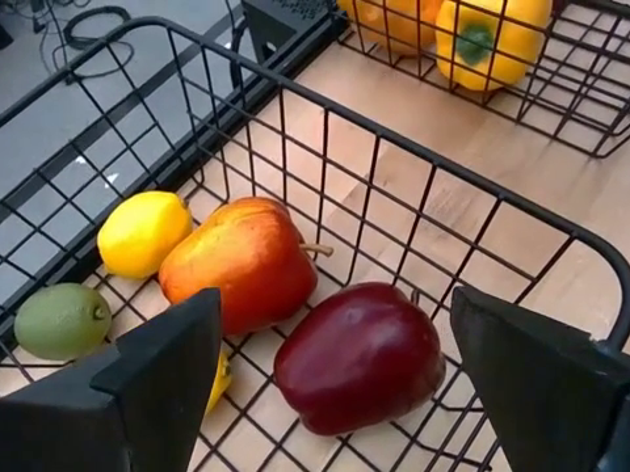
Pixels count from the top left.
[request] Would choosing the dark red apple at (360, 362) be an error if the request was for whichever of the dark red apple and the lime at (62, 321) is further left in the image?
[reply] Yes
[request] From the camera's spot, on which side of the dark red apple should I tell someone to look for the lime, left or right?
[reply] Left
